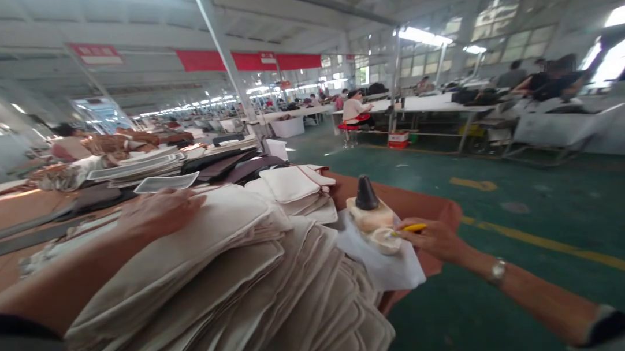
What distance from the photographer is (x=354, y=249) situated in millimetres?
504

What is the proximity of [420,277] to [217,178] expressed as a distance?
1078mm

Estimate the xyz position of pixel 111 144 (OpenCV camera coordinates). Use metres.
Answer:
(-1.616, -0.336, 1.452)

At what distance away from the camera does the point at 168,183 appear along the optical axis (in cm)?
113.7

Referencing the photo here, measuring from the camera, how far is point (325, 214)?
616 millimetres

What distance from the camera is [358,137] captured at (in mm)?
3992

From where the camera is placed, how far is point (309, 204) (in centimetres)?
63.8

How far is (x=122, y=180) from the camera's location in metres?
1.207

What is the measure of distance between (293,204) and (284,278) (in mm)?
342

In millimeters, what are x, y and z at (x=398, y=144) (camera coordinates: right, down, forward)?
(1546, -735, 3256)

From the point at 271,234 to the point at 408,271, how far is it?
337mm

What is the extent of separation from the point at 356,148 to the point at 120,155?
348.5cm

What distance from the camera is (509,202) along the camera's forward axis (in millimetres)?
1600

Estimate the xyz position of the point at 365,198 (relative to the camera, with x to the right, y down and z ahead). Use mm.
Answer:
(147, 85, 503)

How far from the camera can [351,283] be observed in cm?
35.5

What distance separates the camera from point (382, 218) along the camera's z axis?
51.3 cm
